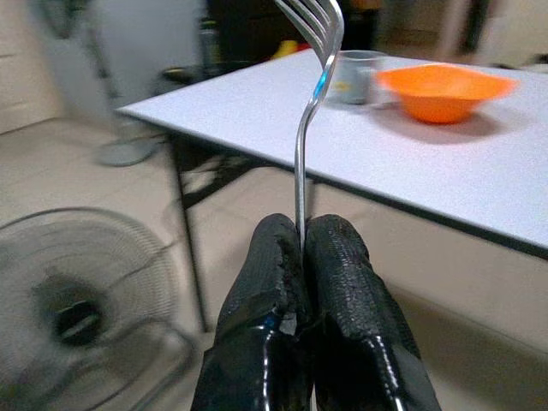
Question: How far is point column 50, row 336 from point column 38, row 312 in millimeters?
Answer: about 48 millimetres

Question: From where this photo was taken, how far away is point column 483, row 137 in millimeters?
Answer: about 460 millimetres

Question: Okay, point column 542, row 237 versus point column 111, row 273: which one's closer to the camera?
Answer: point column 542, row 237

